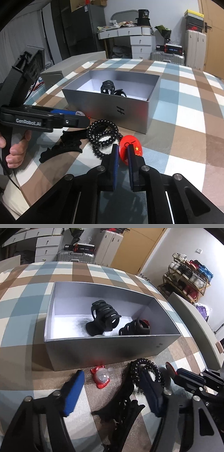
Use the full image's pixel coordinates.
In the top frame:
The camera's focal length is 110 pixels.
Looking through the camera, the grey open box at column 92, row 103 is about 0.18 m away.
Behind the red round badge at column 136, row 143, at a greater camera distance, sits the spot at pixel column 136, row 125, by 0.03 m.
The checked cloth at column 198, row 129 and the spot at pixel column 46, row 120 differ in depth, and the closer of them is the spot at pixel column 46, row 120.
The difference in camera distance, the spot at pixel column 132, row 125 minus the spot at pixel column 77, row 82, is -0.08 m.
